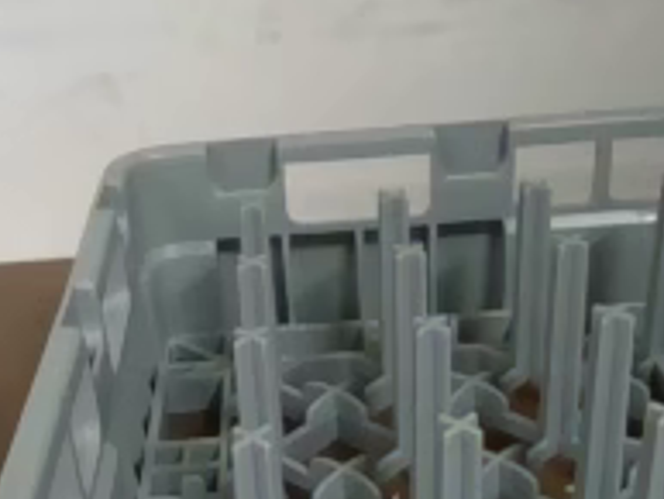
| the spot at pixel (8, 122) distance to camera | 59.8 cm |
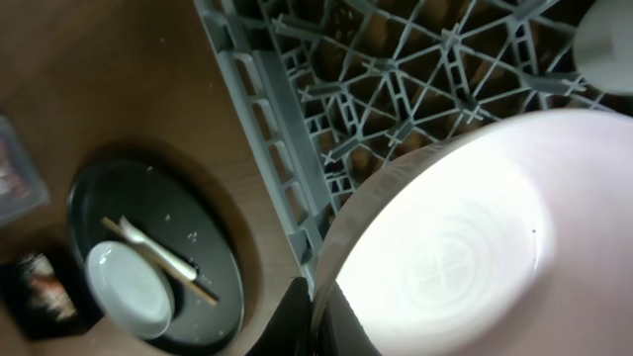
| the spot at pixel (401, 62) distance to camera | 28.4 cm |
